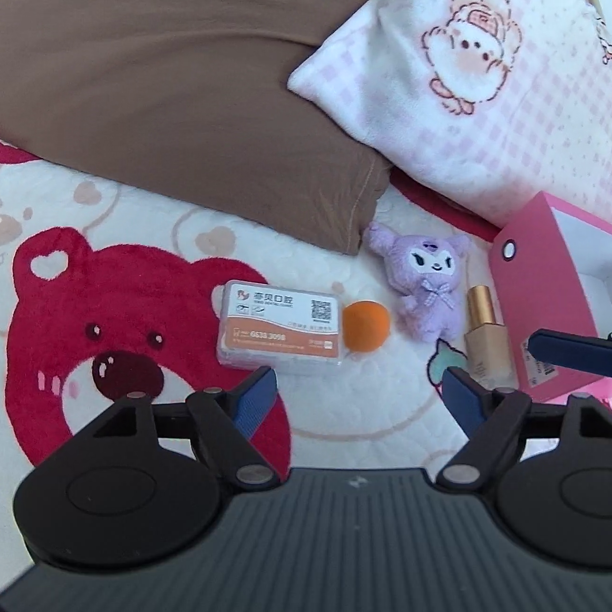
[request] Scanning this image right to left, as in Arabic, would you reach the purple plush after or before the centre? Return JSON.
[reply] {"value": "before"}
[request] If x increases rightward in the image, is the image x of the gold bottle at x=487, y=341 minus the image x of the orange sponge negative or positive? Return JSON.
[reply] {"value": "positive"}
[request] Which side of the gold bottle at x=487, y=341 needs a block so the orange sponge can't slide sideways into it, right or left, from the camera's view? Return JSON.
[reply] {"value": "left"}
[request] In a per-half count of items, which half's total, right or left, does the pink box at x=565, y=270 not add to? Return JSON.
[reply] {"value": "left"}
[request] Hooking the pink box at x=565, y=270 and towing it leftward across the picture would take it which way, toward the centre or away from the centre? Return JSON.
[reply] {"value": "toward the centre"}
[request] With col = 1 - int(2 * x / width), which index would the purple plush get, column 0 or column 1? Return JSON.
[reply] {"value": "column 0"}
